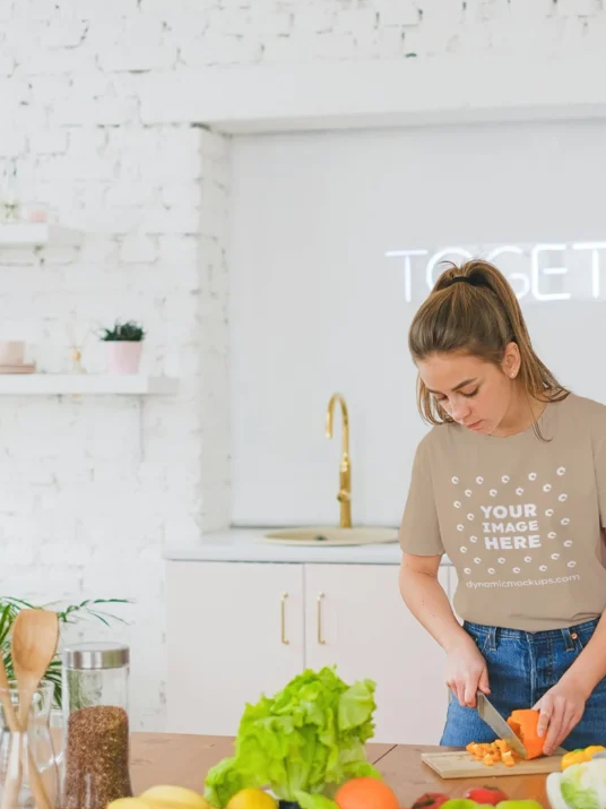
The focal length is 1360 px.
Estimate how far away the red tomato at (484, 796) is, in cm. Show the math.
Edges: (465, 795), (508, 799)
Physical size ≈ 5.9 cm
Size in pixels = √((508 − 465)² + (799 − 795)²) = 43 px
Depth = focal length × physical size / size in pixels = 1360 × 5.9 / 43 = 186.6 cm
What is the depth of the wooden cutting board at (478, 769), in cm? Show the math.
Edges: (424, 765), (562, 760)
Physical size ≈ 21.0 cm
Size in pixels = √((562 − 424)² + (765 − 760)²) = 138 px
Depth = focal length × physical size / size in pixels = 1360 × 21.0 / 138 = 207.0 cm
